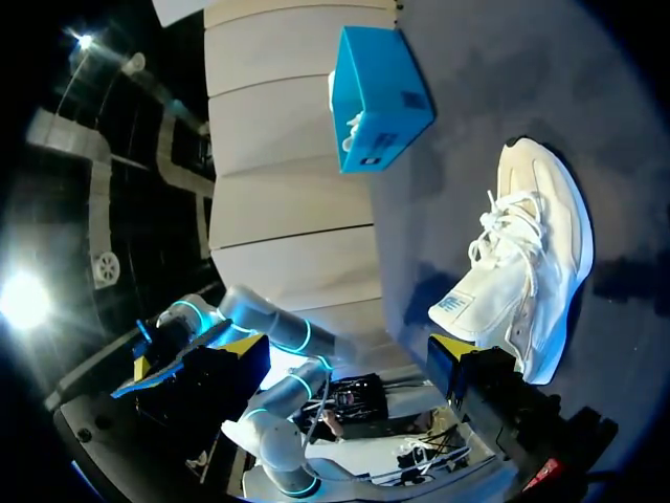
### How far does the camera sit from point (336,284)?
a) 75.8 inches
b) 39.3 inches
a) 75.8 inches

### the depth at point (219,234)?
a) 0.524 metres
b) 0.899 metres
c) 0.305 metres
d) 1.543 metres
d) 1.543 metres

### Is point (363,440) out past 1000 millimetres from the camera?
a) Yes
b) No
a) Yes

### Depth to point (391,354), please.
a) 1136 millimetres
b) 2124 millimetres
b) 2124 millimetres

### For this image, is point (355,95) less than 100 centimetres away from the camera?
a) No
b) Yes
b) Yes

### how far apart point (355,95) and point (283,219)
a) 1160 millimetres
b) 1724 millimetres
a) 1160 millimetres

